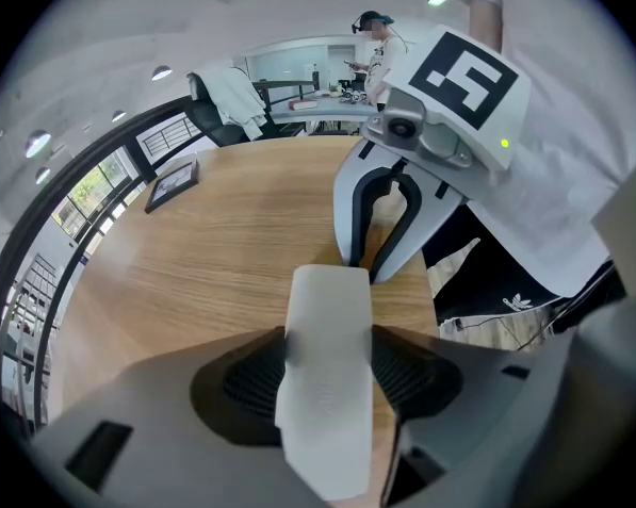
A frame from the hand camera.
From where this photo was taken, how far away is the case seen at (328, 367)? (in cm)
8.7cm
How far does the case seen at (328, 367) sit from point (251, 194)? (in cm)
27.7cm
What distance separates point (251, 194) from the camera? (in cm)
26.3cm
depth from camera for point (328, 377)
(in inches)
3.3in
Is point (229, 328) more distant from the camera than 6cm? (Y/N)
Y
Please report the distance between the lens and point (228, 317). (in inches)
5.9in
